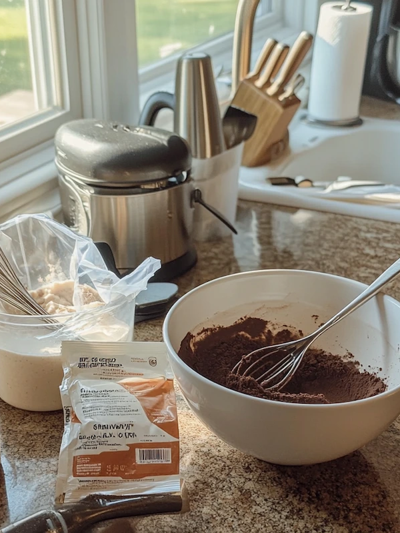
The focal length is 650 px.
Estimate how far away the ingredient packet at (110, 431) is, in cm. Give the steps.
Edges: (117, 342), (117, 495)
True size ≈ 13.8 cm
Size in the image = 495 − 342 = 153 px
Distance from the camera = focal length × true size / size in the image = 650 × 13.8 / 153 = 58.6 cm
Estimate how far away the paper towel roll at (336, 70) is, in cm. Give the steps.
Edges: (346, 0), (331, 125)
True size ≈ 29.1 cm
Size in the image = √((346 − 331)² + (125 − 0)²) = 126 px
Distance from the camera = focal length × true size / size in the image = 650 × 29.1 / 126 = 150.1 cm
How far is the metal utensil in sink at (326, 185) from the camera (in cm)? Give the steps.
Edges: (267, 182), (386, 184)
True size ≈ 24.0 cm
Size in the image = √((386 − 267)² + (184 − 182)²) = 119 px
Distance from the camera = focal length × true size / size in the image = 650 × 24.0 / 119 = 131.1 cm
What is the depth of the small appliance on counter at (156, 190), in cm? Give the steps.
Edges: (65, 222), (231, 223)
True size ≈ 22.8 cm
Size in the image = √((231 − 65)² + (223 − 222)²) = 166 px
Distance from the camera = focal length × true size / size in the image = 650 × 22.8 / 166 = 89.3 cm
